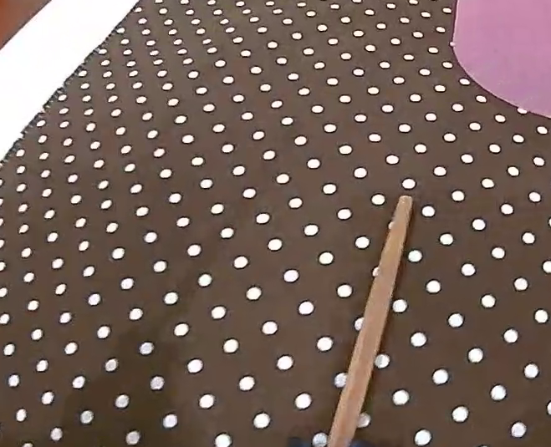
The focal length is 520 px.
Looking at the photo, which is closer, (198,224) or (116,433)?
(116,433)

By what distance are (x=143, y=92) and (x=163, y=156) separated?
0.148 ft

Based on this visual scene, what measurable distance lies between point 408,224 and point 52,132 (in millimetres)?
162

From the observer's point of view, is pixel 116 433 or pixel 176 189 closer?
pixel 116 433

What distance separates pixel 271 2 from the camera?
9.98 inches

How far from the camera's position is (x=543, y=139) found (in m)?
0.178

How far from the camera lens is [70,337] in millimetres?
160

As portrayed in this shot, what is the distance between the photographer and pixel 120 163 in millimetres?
200

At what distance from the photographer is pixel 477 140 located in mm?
181

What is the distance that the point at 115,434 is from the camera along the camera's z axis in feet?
0.454

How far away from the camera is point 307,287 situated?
0.157 metres

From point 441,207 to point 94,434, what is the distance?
0.433 feet

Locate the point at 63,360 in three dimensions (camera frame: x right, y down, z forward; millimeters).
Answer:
(-70, 42, 155)

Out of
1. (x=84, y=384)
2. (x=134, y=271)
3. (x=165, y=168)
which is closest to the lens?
(x=84, y=384)

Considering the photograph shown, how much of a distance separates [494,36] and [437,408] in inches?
5.21

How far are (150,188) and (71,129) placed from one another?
2.46 inches

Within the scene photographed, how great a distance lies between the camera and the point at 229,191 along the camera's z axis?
18.2cm

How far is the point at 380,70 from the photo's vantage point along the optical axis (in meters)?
0.209

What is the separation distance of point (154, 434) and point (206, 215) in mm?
76

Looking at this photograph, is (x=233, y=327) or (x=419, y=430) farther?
(x=233, y=327)

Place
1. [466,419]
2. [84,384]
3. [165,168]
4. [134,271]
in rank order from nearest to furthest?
1. [466,419]
2. [84,384]
3. [134,271]
4. [165,168]

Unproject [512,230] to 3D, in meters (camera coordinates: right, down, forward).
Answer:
(0.077, 0.000, 0.158)

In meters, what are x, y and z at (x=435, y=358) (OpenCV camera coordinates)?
(0.045, 0.038, 0.138)
